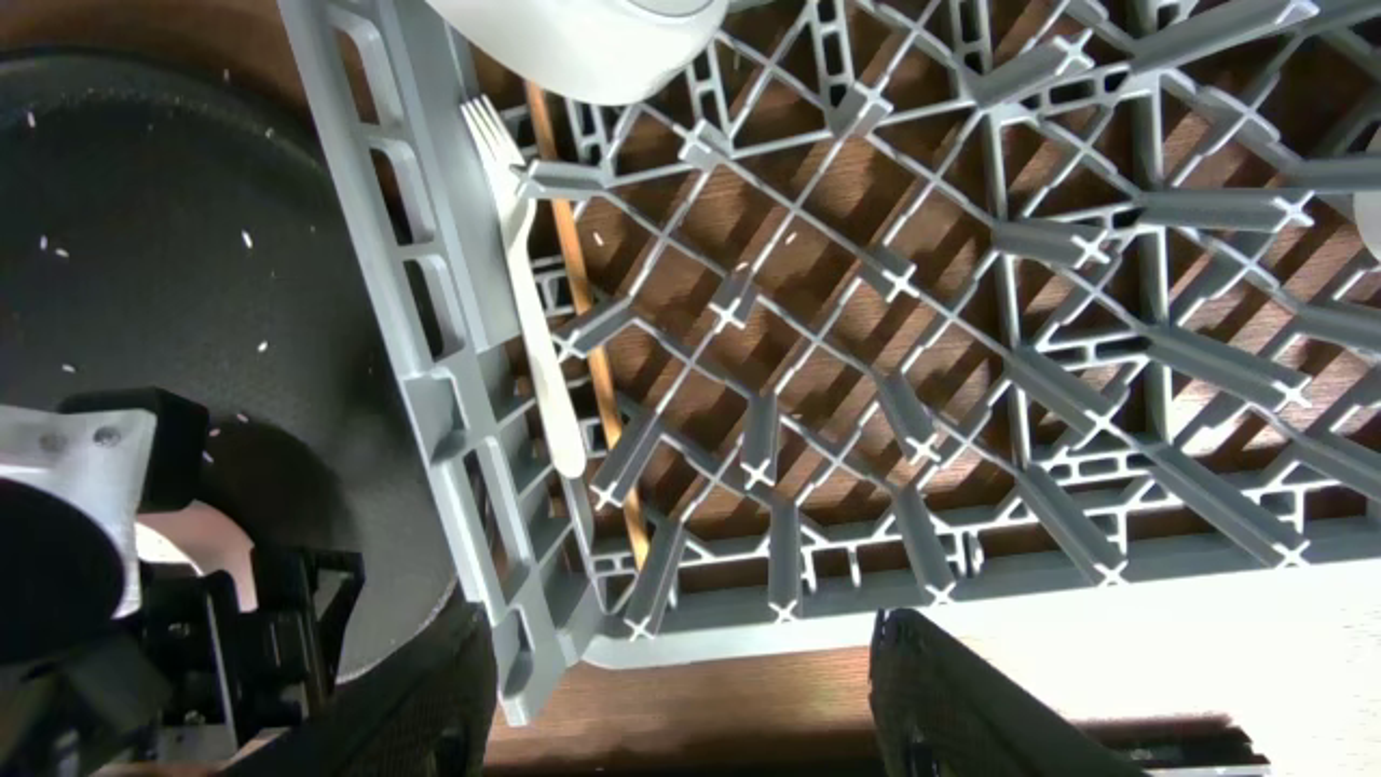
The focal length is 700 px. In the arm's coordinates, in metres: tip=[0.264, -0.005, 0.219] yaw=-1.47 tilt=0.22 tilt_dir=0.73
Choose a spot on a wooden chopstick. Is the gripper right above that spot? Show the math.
Wooden chopstick: pixel (568, 236)
Spot straight below the gripper: (753, 342)
Error right in the picture ≈ -0.077 m
Error up in the picture ≈ 0.046 m
Picture right, in the arm's axes = (cos(yaw), sin(yaw)) = (cos(-1.47), sin(-1.47)) = (0.101, -0.995)
Picture up, in the arm's axes = (-sin(yaw), cos(yaw)) = (0.995, 0.101)
Move = error right × picture right + error up × picture up = -0.077 × (0.101, -0.995) + 0.046 × (0.995, 0.101) = (0.038, 0.081) m
New position = tip + move = (0.264, -0.005) + (0.038, 0.081) = (0.302, 0.076) m
Distance to move = √(0.038² + 0.081²) = 0.089 m
Lined up (within 0.02 m)? 0.089 ≥ 0.02, so no
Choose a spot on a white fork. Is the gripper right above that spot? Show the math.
White fork: pixel (501, 154)
Spot straight below the gripper: (753, 342)
Error right in the picture ≈ -0.102 m
Error up in the picture ≈ 0.079 m
Picture right, in the arm's axes = (cos(yaw), sin(yaw)) = (cos(-1.47), sin(-1.47)) = (0.101, -0.995)
Picture up, in the arm's axes = (-sin(yaw), cos(yaw)) = (0.995, 0.101)
Move = error right × picture right + error up × picture up = -0.102 × (0.101, -0.995) + 0.079 × (0.995, 0.101) = (0.068, 0.109) m
New position = tip + move = (0.264, -0.005) + (0.068, 0.109) = (0.332, 0.104) m
Distance to move = √(0.068² + 0.109²) = 0.128 m
Lined up (within 0.02 m)? 0.128 ≥ 0.02, so no
